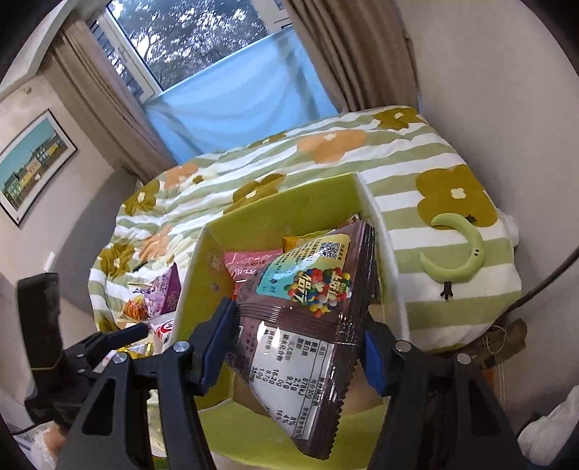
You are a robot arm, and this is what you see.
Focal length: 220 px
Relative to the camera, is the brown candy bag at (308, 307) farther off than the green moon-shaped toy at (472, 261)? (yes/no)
no
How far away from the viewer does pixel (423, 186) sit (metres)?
About 0.582 m.
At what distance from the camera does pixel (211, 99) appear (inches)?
47.7 in.
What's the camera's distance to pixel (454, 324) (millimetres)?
Maybe 394 mm.
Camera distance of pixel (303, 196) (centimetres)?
It's roughly 30.4 cm from the lens.
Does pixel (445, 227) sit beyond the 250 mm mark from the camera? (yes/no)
yes
